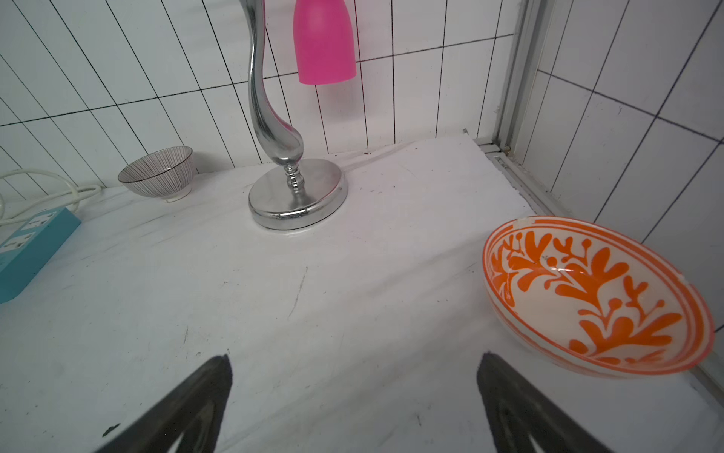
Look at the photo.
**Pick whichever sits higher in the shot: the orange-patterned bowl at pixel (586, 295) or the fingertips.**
the orange-patterned bowl at pixel (586, 295)

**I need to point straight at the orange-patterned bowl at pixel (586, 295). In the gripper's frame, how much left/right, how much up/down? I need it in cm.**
18.7 right and 4.9 down

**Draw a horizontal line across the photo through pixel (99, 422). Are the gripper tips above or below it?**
above

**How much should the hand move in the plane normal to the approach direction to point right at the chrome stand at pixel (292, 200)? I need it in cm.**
8.5 left and 4.1 down

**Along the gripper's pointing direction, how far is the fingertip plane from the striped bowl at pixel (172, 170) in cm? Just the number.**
32.0

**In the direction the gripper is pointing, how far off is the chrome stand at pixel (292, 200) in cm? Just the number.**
26.8

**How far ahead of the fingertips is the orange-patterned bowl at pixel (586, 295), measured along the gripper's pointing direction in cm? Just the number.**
9.7

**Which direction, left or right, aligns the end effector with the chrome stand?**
left

